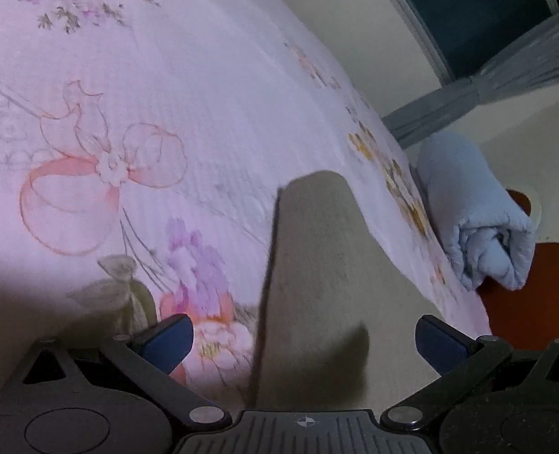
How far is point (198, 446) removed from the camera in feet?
0.168

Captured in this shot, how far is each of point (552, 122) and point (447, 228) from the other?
135.6 centimetres

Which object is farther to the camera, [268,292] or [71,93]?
[268,292]

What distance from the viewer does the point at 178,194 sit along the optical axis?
0.188 meters

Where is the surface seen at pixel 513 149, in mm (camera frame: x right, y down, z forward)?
(1355, -469, 1612)

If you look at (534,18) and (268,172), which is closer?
(268,172)

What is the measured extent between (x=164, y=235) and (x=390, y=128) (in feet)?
5.836

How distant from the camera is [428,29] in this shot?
145.8 cm

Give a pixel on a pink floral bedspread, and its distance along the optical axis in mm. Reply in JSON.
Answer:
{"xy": [170, 104], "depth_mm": 224}

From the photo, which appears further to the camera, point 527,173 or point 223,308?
point 527,173

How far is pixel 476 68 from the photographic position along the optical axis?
1570 mm

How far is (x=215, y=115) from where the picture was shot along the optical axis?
10.61 inches

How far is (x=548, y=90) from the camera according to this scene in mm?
1483

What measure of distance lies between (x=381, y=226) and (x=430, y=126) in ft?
4.773

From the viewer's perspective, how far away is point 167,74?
240 mm

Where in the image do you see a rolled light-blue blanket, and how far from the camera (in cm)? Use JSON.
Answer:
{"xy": [473, 213], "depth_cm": 92.0}

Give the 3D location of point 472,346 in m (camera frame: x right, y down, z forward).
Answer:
(0.061, 0.038, 0.091)

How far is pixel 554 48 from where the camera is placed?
122.1 cm

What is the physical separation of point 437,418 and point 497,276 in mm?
1251

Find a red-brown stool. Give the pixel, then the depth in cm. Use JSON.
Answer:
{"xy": [546, 285], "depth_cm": 103.2}

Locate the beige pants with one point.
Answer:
(319, 267)
